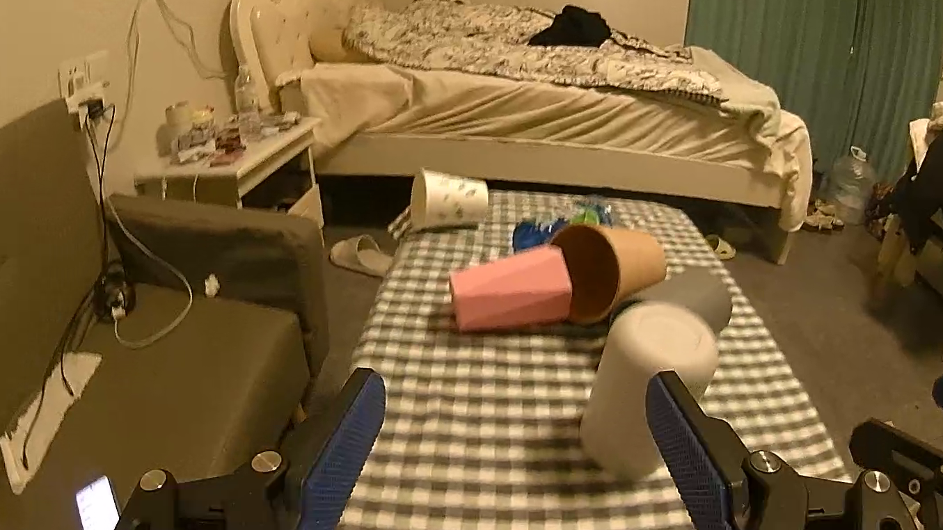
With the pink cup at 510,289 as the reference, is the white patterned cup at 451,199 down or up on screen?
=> up
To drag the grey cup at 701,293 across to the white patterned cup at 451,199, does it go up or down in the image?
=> up
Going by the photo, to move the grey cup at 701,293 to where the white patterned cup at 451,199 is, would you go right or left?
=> left
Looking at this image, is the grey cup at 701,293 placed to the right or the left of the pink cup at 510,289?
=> right
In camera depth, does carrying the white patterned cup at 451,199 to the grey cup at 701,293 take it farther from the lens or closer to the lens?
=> closer
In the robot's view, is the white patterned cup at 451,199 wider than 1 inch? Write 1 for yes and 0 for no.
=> 1
